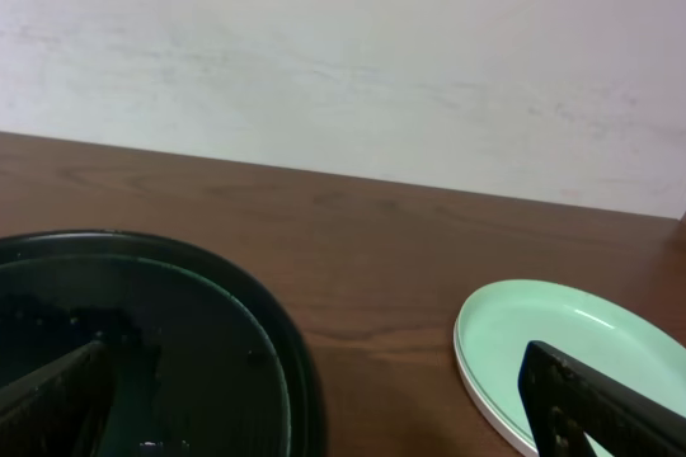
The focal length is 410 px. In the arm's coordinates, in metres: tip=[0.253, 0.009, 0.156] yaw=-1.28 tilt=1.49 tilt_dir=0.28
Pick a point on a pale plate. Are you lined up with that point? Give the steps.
Pale plate: pixel (543, 323)
Spot straight below the gripper: below the image
Error right in the image ≈ 0.216 m
Error up in the image ≈ 0.207 m
Image right, in the arm's axes = (cos(yaw), sin(yaw)) = (cos(-1.28), sin(-1.28)) = (0.287, -0.958)
Image up, in the arm's axes = (-sin(yaw), cos(yaw)) = (0.958, 0.287)
Move = error right × image right + error up × image up = 0.216 × (0.287, -0.958) + 0.207 × (0.958, 0.287) = (0.260, -0.148) m
New position = tip + move = (0.253, 0.009) + (0.260, -0.148) = (0.513, -0.139) m
Length of the move = √(0.260² + (-0.148)²) = 0.299 m
Lined up (within 0.02 m)? 0.299 ≥ 0.02, so no
